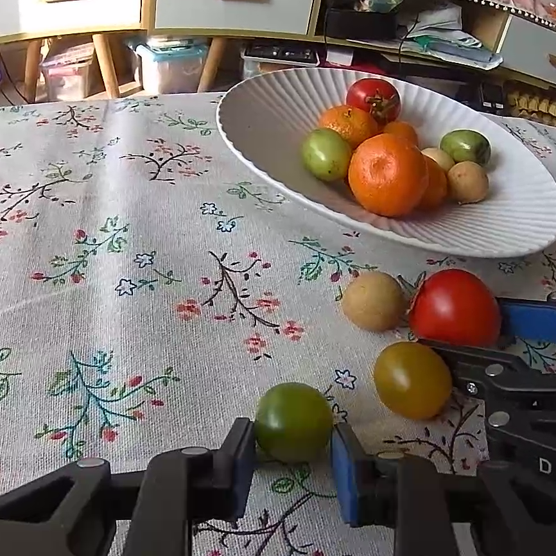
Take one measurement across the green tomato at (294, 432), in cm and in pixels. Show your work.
Real span ≈ 2.6 cm
Edges: (294, 382), (294, 463)
Apparent span = 463 − 382 = 81 px
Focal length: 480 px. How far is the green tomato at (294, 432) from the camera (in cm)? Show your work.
Distance = focal length × real span / apparent span = 480 × 2.6 / 81 = 15.4 cm
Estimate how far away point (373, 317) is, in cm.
19.7
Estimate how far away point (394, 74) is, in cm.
109.3
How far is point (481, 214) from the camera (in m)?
0.253
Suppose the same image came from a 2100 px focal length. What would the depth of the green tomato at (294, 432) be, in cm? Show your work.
Distance = focal length × real span / apparent span = 2100 × 2.6 / 81 = 67.4 cm
